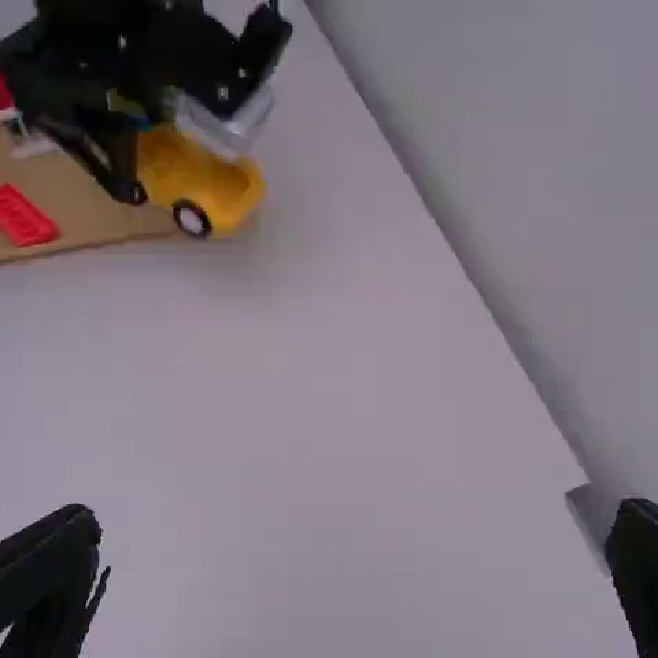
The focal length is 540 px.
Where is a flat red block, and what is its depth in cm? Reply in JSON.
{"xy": [17, 215], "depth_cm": 43.2}
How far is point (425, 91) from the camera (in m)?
0.559
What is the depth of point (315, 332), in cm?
44.9
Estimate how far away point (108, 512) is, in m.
0.344
